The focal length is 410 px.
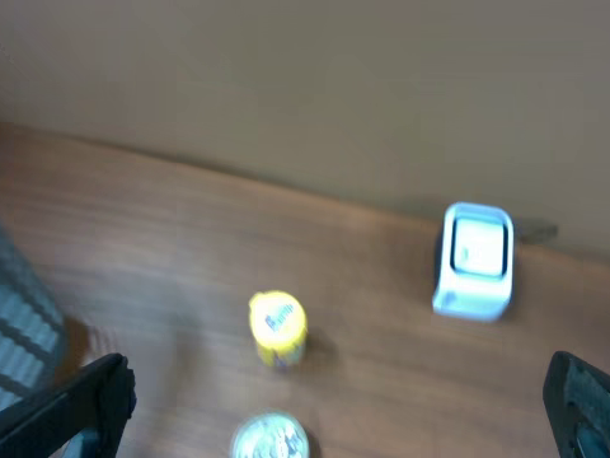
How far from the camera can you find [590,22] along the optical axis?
0.36 m

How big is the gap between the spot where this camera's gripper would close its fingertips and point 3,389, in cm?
42.3

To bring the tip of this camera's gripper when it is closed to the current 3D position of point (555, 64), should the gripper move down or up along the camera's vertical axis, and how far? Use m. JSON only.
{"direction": "up", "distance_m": 0.203}

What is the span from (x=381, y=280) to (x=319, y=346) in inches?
4.95

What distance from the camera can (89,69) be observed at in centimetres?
58.8

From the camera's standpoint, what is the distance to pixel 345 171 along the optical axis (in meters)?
0.60

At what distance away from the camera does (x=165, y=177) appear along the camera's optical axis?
0.66m

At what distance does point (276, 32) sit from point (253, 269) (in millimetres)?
296

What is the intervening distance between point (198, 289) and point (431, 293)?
1.013 feet

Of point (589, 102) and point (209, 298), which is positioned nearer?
point (589, 102)

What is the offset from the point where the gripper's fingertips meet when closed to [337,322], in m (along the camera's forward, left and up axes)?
(0.428, -0.035, -0.085)

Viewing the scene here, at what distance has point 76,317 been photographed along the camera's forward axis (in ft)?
1.73

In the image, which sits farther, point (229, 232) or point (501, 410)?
point (229, 232)

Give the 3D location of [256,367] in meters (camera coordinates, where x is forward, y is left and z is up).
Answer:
(0.490, 0.057, -0.162)

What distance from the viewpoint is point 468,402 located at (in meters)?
0.46

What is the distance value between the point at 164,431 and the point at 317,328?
0.20 m

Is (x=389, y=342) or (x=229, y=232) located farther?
(x=229, y=232)

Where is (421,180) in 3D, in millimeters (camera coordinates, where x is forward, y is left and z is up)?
(574, -166, 69)

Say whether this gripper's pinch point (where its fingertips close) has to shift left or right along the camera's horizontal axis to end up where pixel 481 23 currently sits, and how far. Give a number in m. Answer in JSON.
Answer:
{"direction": "right", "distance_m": 0.167}

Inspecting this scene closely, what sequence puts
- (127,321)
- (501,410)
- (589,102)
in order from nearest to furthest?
(589,102), (501,410), (127,321)

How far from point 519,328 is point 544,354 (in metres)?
0.04

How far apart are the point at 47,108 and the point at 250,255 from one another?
0.41 m

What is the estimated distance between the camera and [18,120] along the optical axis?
0.72 m

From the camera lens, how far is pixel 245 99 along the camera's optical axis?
1.818 ft

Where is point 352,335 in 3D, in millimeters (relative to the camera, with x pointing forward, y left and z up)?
(513, -60, -133)

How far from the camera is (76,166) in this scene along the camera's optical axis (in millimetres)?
673

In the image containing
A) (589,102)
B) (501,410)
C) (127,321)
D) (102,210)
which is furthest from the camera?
(102,210)
